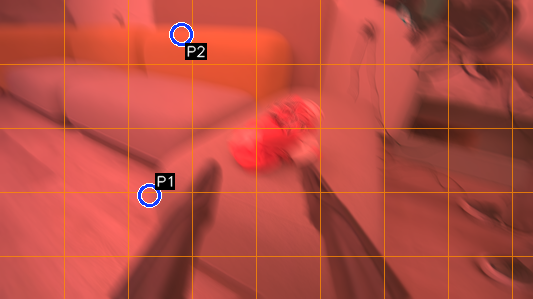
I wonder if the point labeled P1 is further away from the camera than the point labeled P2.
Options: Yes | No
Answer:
No
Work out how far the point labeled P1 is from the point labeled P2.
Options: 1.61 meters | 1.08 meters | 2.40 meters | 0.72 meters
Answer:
1.08 meters
